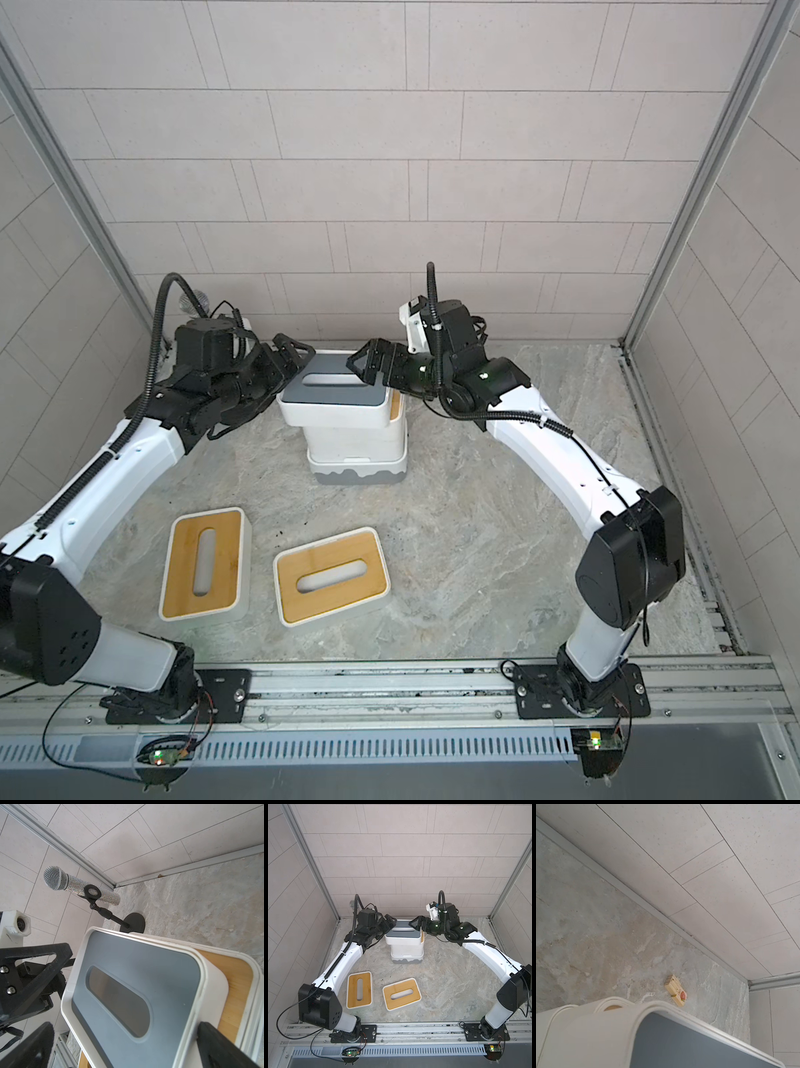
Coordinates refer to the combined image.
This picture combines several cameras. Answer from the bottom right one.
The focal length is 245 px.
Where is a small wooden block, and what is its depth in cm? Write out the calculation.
Position in the image: (676, 991)
Edges: (668, 977), (684, 1004)
Span in the image = sqrt((684 - 668)^2 + (1004 - 977)^2) = 31 px
Actual span: about 6.8 cm
Distance = focal length * actual span / span in the image = 245 * 6.8 / 31 = 53.7 cm
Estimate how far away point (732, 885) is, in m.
0.48
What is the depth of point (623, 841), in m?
0.41
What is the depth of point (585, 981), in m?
0.38
